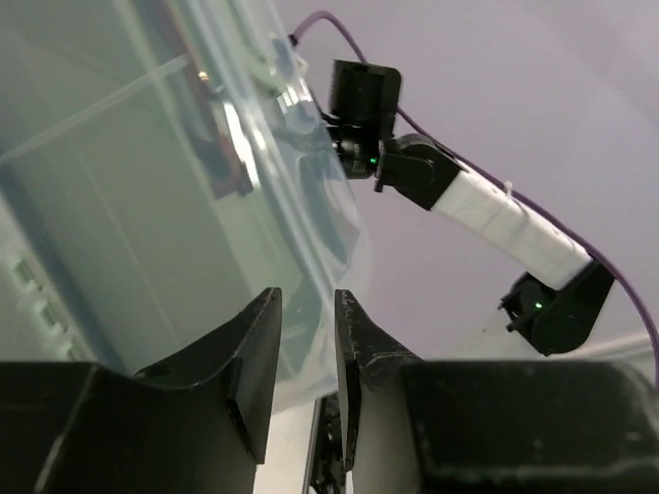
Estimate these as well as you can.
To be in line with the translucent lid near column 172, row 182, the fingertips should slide 64mm left.
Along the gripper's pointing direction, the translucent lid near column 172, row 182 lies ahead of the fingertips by 59mm.
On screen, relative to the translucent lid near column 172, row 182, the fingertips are lower.
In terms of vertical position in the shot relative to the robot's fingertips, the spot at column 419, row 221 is further up.
